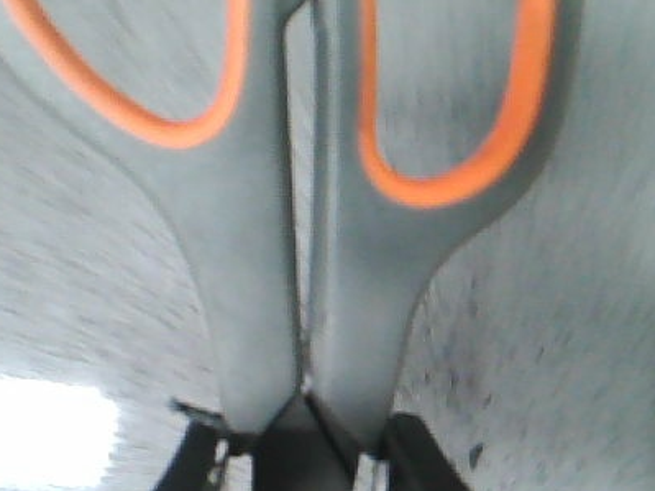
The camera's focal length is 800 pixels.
Operator: Compare the spot at 174,163 with the spot at 577,457: which one is closer to the camera? Answer in JSON.
Robot: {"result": "spot at 174,163"}
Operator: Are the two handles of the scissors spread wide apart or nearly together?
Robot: Nearly together
Operator: Does the spot at 542,455 or the spot at 22,59 sit farther from the camera? Answer in JSON.
Robot: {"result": "spot at 542,455"}
Operator: Looking at this photo, what's the depth of the scissors near 276,212? Measure in cm. Answer in JSON.
Robot: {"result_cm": 9}
Operator: I'd like the distance from the camera to the speckled table near 622,375. Measure in cm. Answer in JSON.
Robot: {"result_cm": 26}
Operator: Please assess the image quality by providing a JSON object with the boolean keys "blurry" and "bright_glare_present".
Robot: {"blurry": true, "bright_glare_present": true}
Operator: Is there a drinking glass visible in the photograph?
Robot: No, there is not.
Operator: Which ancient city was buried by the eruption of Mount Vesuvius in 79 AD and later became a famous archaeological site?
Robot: The ancient Roman city of Pompeii was buried by the eruption.
